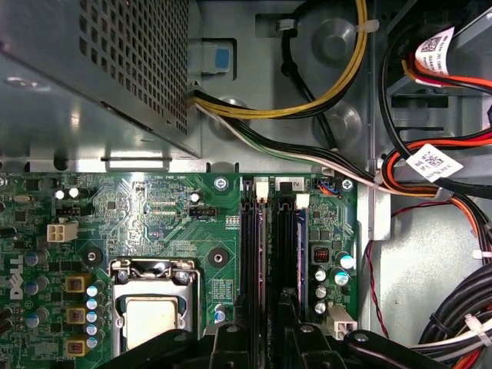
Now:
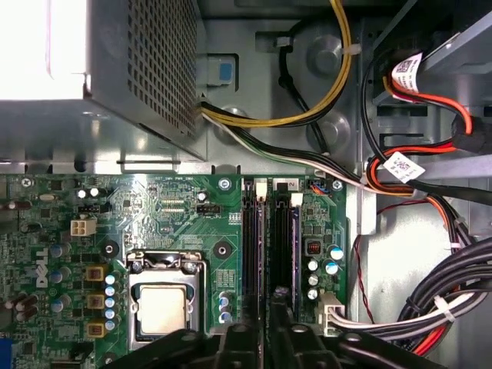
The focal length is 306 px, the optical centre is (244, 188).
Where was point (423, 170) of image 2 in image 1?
[460, 166]
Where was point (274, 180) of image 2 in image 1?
[277, 179]
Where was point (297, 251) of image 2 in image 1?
[303, 260]
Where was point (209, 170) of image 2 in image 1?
[204, 168]
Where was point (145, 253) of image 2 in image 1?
[132, 261]
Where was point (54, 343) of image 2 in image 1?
[30, 361]
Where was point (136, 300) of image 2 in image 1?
[121, 314]
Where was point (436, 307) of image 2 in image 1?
[467, 328]
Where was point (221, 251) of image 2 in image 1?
[216, 259]
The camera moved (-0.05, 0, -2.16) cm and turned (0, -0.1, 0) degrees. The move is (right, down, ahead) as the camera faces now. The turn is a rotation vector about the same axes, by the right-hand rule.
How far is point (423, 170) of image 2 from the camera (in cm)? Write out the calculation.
In image 1: (460, 166)
Lens distortion: small
With the camera's turn undone = (460, 166) rotated by (0, 0.1, 0) degrees = (461, 166)
Disparity in x = 461 - 423 = 38 px
Pixels from centre = 461 - 244 = 217 px
Depth = (focal length * move right - pixels from centre * move ahead) / disparity = (306 * (-0.05) - 217 * (-2.16)) / 38 = (-15.3 - (-468.72)) / 38 = 453.42 / 38 = 11.9 cm
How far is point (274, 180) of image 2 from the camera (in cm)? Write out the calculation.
In image 1: (277, 179)
Lens distortion: small
With the camera's turn undone = (277, 179) rotated by (0, 0.1, 0) degrees = (278, 179)
Disparity in x = 278 - 274 = 4 px, too small to triangulate
Depth: about 18.9 cm
